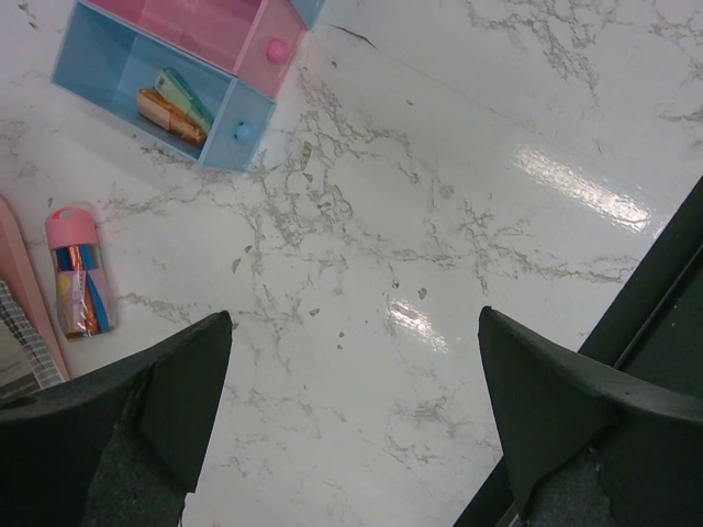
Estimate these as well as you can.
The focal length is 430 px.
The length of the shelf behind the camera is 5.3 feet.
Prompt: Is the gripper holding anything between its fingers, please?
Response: No, there is nothing held between the fingers.

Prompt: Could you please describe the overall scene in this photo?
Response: The photo looks down on a white, marble-patterned surface between two dark gripper fingers. Small pink and blue drawers sit at the upper left, with a few wrapped items inside one of them. A clear container with a pink lid lies at the left, and light reflects off the surface.

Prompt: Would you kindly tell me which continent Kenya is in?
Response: Africa

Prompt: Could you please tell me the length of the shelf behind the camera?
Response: 5.3 feet

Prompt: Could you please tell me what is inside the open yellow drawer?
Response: There is no yellow drawer, but the open blue one holds small orange-brown and green items.

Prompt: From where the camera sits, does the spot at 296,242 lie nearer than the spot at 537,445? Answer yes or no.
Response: no

